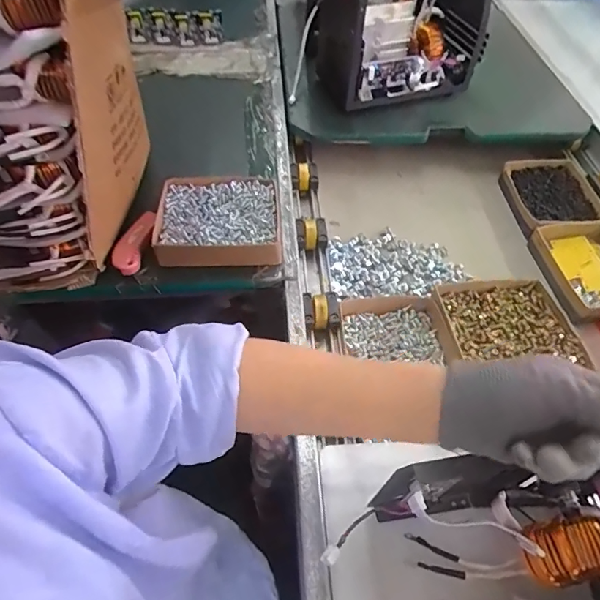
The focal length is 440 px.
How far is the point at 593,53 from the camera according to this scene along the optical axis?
1.260 metres

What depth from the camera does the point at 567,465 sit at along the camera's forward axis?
0.272 metres

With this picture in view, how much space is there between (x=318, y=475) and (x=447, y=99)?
2.570 ft

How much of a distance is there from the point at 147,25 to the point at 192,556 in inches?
41.22

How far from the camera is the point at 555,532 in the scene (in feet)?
1.170

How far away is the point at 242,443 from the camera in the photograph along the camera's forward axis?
0.837m

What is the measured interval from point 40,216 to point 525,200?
77.2cm

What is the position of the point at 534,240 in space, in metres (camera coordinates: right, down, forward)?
(0.391, -0.099, 0.736)

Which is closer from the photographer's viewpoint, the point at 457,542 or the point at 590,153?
the point at 457,542

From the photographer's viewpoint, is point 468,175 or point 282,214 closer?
point 282,214

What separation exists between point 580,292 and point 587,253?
0.088 m

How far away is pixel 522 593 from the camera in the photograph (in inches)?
15.28

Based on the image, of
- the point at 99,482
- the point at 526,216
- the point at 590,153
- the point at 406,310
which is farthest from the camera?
the point at 590,153

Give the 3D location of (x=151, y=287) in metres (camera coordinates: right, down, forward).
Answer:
(-0.200, -0.016, 0.594)

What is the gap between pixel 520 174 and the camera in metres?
0.834

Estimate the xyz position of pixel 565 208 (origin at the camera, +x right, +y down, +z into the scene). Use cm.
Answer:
(47.4, -16.4, 78.7)

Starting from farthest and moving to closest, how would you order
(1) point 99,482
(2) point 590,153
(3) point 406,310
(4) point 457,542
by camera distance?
1. (2) point 590,153
2. (3) point 406,310
3. (4) point 457,542
4. (1) point 99,482

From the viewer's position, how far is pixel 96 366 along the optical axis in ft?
1.022

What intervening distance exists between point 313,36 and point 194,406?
849mm

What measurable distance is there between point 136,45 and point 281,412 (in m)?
0.902

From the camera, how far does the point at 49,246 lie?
1.813 ft

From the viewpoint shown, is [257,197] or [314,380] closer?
[314,380]

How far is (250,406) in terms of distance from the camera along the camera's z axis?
0.369 meters
